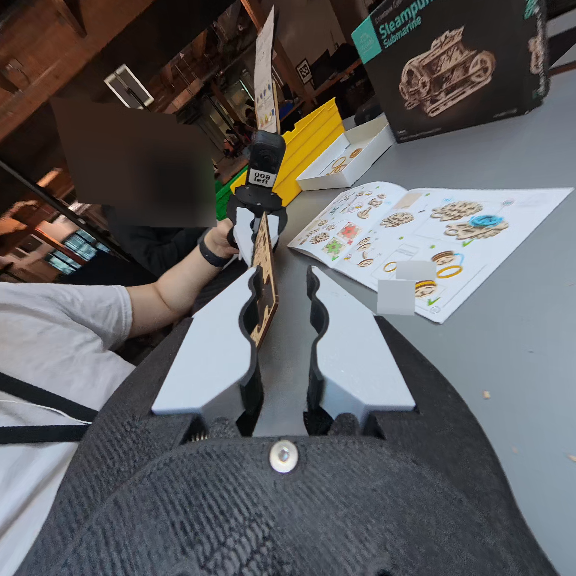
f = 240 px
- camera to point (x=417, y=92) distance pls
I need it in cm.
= 33.4
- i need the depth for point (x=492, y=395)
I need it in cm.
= 13.5
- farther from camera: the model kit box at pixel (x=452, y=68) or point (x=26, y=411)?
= model kit box at pixel (x=452, y=68)
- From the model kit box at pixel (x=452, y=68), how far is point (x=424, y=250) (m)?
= 0.237
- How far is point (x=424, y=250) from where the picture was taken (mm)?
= 231
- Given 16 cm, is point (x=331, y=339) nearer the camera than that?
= Yes
